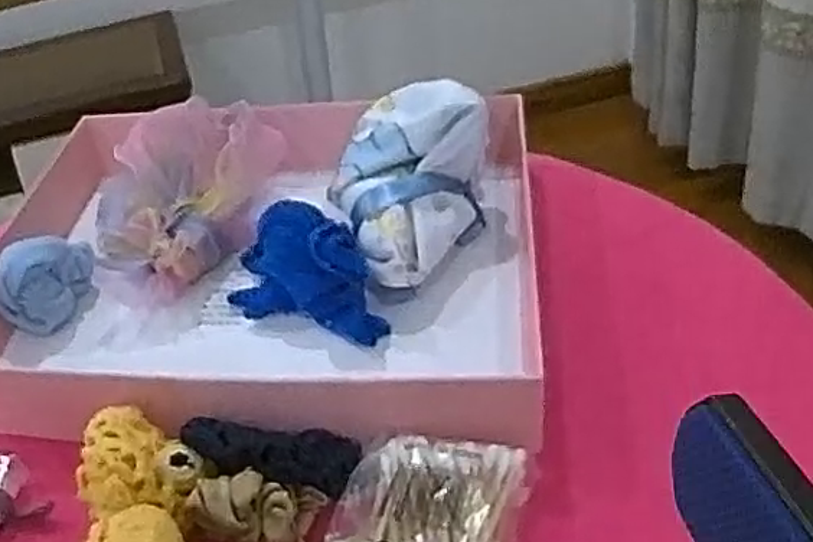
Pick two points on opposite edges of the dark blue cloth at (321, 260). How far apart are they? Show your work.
True span ≈ 4.9 cm
Edges: (308, 316), (332, 218)
Span in the image = √((332 - 308)² + (316 - 218)²) = 101 px
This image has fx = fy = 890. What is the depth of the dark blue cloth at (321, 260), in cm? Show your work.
Distance from the camera = focal length · true span / span in the image = 890 · 4.9 / 101 = 43.2 cm
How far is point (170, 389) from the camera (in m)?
0.348
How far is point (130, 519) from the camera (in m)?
0.299
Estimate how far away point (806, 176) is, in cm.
131.2
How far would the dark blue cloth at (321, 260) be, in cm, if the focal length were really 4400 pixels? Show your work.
Distance from the camera = focal length · true span / span in the image = 4400 · 4.9 / 101 = 213.5 cm
